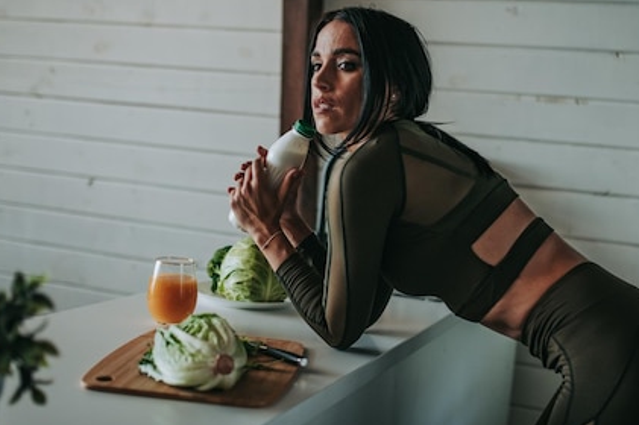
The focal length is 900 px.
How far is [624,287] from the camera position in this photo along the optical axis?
5.09 feet

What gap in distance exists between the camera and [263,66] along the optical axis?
2853 millimetres

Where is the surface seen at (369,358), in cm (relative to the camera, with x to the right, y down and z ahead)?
(9, 27, 169)

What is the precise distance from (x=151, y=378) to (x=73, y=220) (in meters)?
1.93

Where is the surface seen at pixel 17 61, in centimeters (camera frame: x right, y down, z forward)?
(-110, -55, 330)

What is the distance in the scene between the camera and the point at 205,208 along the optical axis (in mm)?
3008

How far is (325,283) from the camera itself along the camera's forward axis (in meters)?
1.63

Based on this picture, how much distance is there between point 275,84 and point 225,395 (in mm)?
1595

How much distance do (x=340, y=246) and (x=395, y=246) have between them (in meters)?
0.10

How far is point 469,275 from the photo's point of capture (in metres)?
1.55

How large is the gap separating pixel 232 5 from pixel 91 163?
2.60ft

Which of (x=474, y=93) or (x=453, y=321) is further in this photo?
(x=474, y=93)

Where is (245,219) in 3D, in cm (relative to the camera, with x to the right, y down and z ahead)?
(-15, 1, 178)

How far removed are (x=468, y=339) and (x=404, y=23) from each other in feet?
2.94

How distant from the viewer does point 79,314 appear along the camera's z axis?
1.87 m

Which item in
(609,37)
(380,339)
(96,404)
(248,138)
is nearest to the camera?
(96,404)

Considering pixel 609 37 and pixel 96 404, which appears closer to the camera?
pixel 96 404

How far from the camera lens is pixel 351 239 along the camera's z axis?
1544 mm

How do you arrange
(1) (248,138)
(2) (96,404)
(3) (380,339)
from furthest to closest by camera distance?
(1) (248,138) > (3) (380,339) > (2) (96,404)

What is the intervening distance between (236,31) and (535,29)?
38.1 inches

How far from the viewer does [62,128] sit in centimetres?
324

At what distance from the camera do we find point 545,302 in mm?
1550

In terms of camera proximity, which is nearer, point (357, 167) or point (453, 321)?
point (357, 167)
